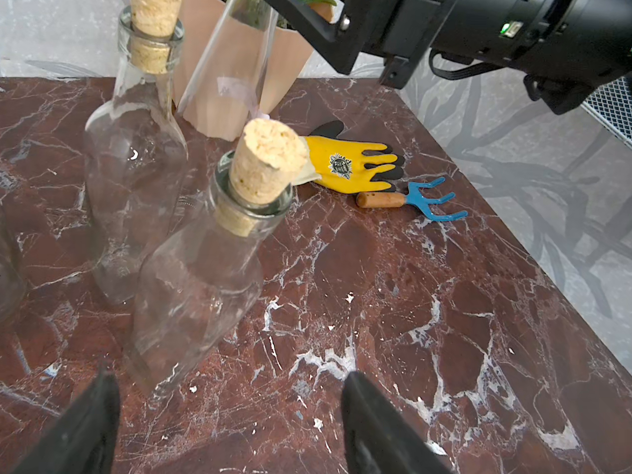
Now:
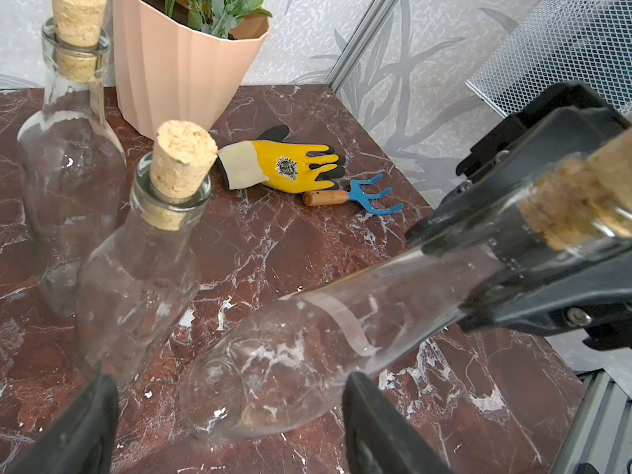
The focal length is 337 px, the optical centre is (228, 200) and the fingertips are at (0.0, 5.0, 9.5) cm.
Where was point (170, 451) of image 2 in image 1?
[213, 449]
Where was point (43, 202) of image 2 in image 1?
[103, 190]
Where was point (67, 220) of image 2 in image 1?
[124, 210]
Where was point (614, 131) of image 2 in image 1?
out of view
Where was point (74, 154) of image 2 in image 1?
[139, 147]
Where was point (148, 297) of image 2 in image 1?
[212, 300]
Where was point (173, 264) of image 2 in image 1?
[240, 270]
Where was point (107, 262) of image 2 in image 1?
[171, 261]
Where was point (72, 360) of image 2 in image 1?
[123, 347]
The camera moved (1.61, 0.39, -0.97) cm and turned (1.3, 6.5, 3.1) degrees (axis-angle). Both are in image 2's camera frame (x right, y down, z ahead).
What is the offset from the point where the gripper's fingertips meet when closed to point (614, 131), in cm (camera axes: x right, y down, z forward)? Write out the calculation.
Match in image 1: out of view, so can't triangulate
Estimated depth: about 13.5 cm
Right of the camera: about 15.5 cm
Down from the camera: about -2.6 cm
From the fingertips = (right, down, depth) - fingertips = (15.5, -2.6, 13.5) - (0.0, 5.0, 9.5) = (15.5, -7.6, 4.0) cm
Would closing now pinch that exact spot? no
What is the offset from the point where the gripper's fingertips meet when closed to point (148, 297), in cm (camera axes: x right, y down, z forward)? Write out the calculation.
Match in image 1: (212, 300)
Lens distortion: small
Corrected for the turn = (212, 300) rotated by (-1.3, -6.5, -3.1) degrees = (179, 311)
Parallax in x = 179 - 148 = 31 px
Pixels from centre = 179 - 228 = -49 px
Depth = (focal length * move right - pixels from centre * move ahead) / parallax = (337 * 1.61 - (-49) * (-0.97)) / 31 = (542.57 - 47.53) / 31 = 495.04 / 31 = 16.0 cm
Right of the camera: about -3.8 cm
Down from the camera: about 4.3 cm
From the fingertips = (right, down, depth) - fingertips = (-3.8, 4.3, 16.0) - (0.0, 5.0, 9.5) = (-3.8, -0.7, 6.5) cm
Would closing now pinch that exact spot? no
